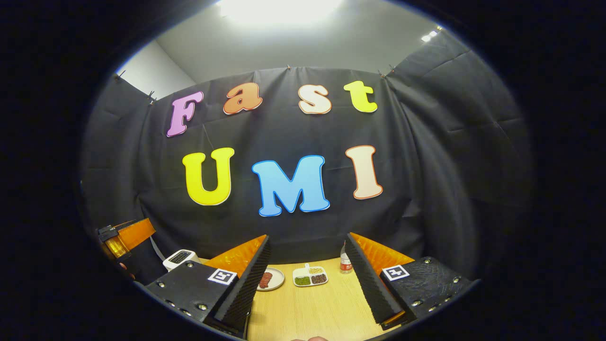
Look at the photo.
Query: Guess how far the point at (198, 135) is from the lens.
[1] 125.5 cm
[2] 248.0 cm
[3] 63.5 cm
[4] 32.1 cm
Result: [3]
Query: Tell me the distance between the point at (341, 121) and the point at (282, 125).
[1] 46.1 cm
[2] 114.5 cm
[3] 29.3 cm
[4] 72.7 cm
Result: [3]
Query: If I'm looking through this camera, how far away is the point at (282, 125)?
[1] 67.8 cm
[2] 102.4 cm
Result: [1]
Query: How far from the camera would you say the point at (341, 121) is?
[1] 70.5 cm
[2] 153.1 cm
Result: [1]
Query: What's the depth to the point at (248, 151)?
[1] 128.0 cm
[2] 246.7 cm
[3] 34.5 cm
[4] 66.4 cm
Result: [4]
